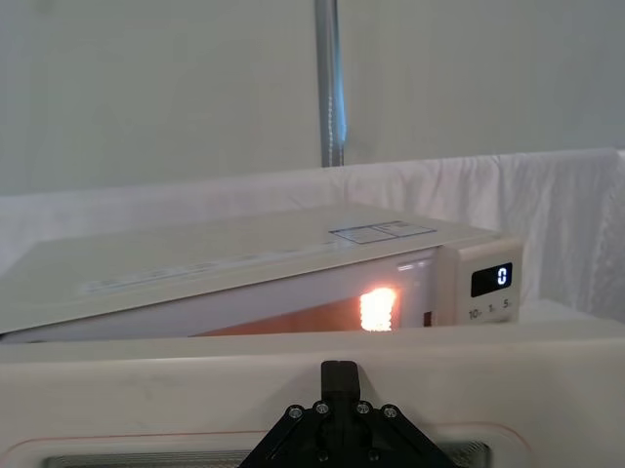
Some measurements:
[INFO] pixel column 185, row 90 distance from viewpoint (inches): 29
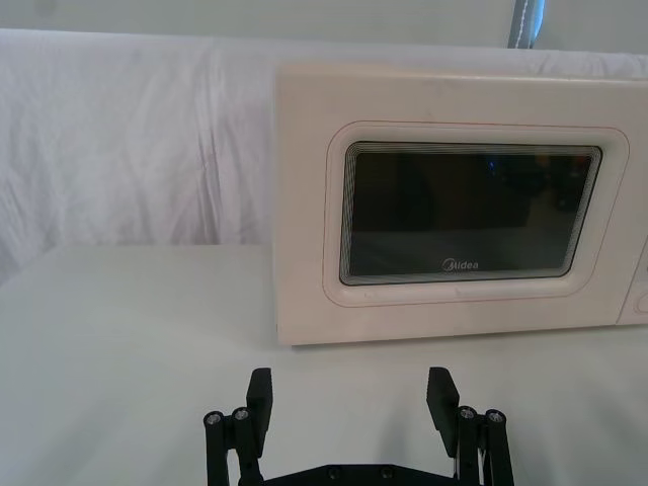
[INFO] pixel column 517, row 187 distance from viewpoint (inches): 14
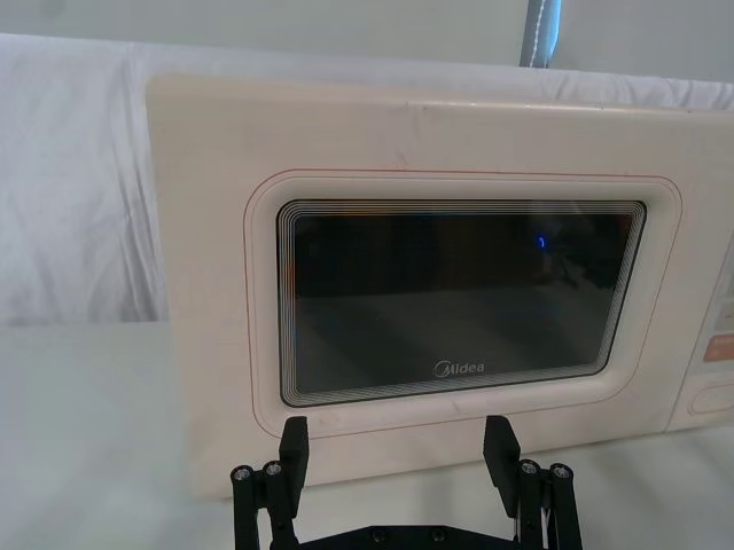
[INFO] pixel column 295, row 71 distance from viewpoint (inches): 20
